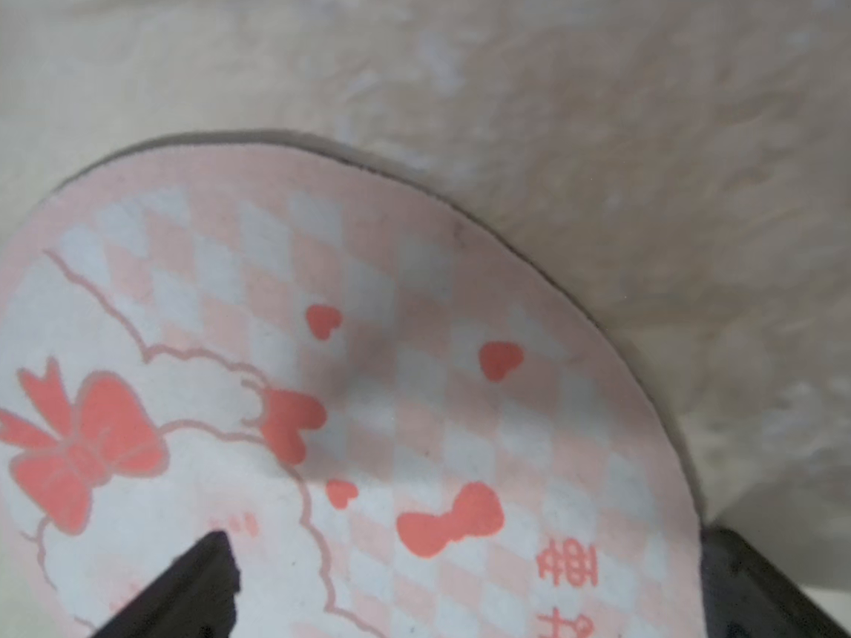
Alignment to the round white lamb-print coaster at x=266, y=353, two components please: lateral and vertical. 41 millimetres to the left / 32 millimetres up
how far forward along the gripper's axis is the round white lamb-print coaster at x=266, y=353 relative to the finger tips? 20 millimetres
